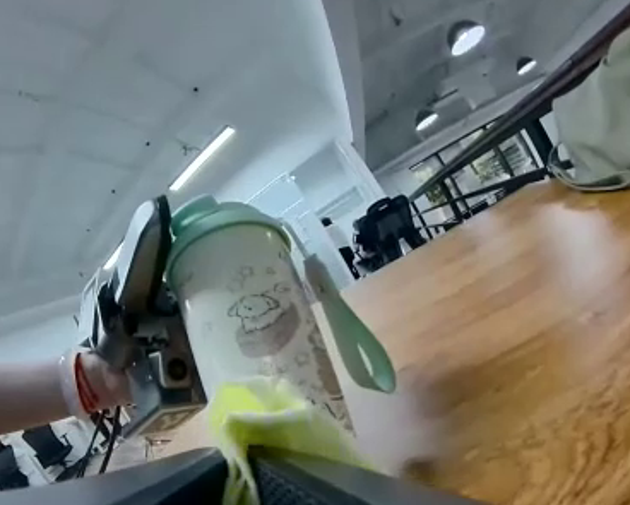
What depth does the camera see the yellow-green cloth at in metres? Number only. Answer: 0.08
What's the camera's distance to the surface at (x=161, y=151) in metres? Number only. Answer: 3.66
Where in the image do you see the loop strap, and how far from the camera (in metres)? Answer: (x=348, y=331), 0.16 metres
